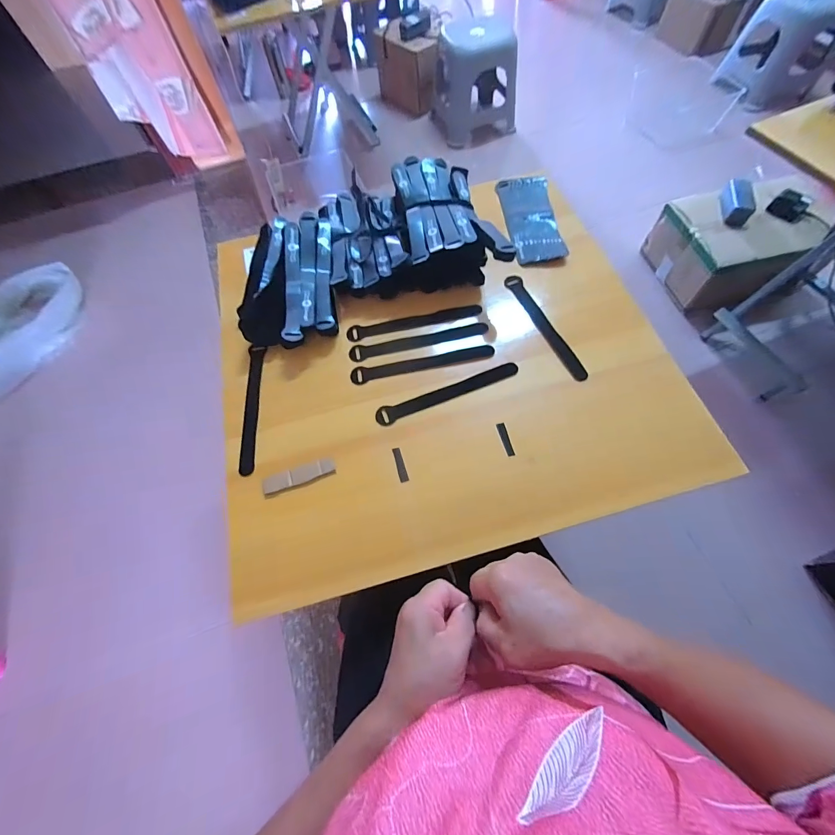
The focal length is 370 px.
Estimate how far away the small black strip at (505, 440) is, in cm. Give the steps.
Edge pixels: (499, 423), (512, 457)
Actual span ≈ 4.5 cm
Apparent span = √((512 − 499)² + (457 − 423)²) = 36 px
Depth = focal length × actual span / apparent span = 370 × 4.5 / 36 = 46.2 cm
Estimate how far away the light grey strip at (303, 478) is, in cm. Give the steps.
Edge pixels: (262, 489), (335, 465)
Actual span ≈ 9.3 cm
Apparent span = √((335 − 262)² + (489 − 465)²) = 77 px
Depth = focal length × actual span / apparent span = 370 × 9.3 / 77 = 44.7 cm
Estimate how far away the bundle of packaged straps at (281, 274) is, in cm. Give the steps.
Edge pixels: (287, 220), (287, 347)
Actual span ≈ 19.0 cm
Apparent span = 347 − 220 = 127 px
Depth = focal length × actual span / apparent span = 370 × 19.0 / 127 = 55.4 cm
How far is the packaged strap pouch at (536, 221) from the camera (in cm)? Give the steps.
Edge pixels: (517, 177), (543, 264)
Actual span ≈ 15.1 cm
Apparent span = √((543 − 517)² + (264 − 177)²) = 91 px
Depth = focal length × actual span / apparent span = 370 × 15.1 / 91 = 61.4 cm
